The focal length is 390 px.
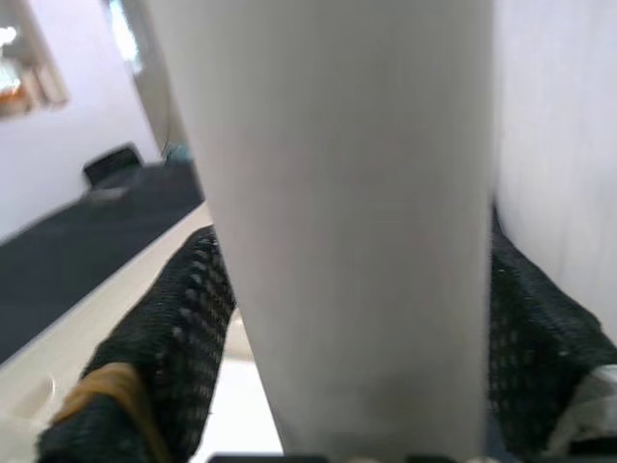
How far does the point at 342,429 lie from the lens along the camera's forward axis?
0.064 m

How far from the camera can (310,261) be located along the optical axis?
0.057 metres

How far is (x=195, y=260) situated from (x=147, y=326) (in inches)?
0.66

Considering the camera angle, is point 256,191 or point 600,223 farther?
point 600,223

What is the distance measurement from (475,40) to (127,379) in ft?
0.239

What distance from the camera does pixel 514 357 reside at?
0.063 metres

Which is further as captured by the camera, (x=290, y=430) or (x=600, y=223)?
(x=600, y=223)

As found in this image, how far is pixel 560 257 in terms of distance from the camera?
15.14 inches

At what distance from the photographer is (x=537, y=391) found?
0.059m

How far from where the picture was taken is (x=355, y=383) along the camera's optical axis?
61 millimetres

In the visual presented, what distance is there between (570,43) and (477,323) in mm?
374

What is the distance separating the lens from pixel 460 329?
60 millimetres

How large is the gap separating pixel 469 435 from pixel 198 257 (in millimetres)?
59

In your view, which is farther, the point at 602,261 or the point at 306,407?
the point at 602,261

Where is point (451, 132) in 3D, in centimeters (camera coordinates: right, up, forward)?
(2.1, 1.5, 5.8)

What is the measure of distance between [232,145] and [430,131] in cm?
3.0

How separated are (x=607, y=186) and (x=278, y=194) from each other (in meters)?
0.331

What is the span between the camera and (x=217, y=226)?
6.2 centimetres

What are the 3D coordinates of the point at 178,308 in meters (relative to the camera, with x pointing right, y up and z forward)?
(-0.021, -0.013, 0.064)

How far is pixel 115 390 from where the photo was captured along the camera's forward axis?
0.200ft

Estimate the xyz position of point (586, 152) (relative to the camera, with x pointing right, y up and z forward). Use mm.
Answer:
(229, 63, 320)
